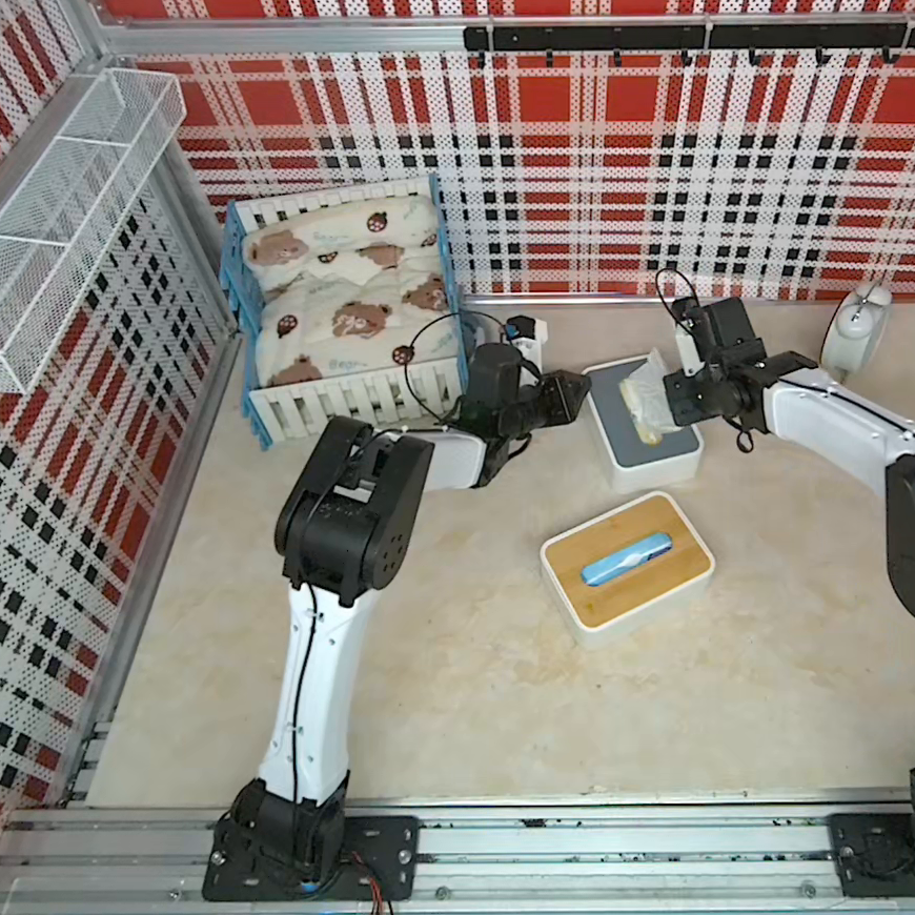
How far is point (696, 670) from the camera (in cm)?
87.8
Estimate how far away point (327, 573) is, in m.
0.618
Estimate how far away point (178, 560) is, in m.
0.962
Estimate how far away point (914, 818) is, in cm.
67.6
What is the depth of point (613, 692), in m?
0.863
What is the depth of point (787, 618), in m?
0.912
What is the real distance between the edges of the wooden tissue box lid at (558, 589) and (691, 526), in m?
0.176
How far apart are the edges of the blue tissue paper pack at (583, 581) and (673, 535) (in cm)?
12.1
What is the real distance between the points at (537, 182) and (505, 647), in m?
0.650
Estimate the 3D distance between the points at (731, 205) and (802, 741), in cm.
73.2
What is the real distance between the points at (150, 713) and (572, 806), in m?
0.470
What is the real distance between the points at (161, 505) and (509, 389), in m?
0.546
